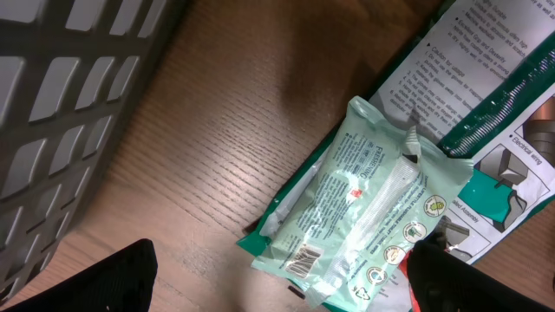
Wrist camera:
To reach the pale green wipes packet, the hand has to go right.
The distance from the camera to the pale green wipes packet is 6.5 inches.
